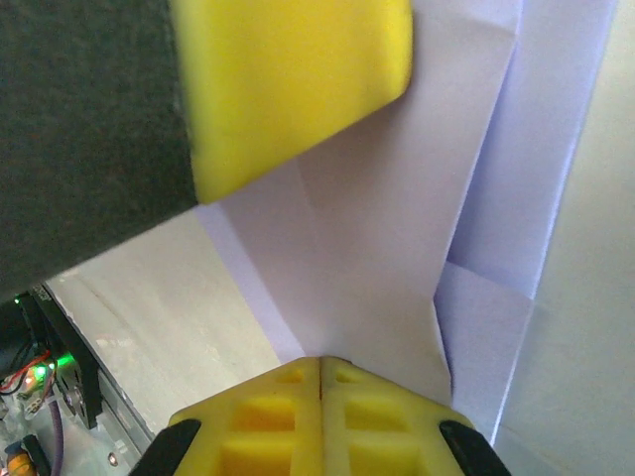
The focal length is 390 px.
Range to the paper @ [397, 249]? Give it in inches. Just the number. 2.8
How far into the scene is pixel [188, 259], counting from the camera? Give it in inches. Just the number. 5.1
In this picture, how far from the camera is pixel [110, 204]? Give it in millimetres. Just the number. 38
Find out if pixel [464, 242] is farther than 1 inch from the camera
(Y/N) Y.
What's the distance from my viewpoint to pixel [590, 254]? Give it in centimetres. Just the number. 5.1
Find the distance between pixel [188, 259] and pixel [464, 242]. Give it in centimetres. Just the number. 9.4
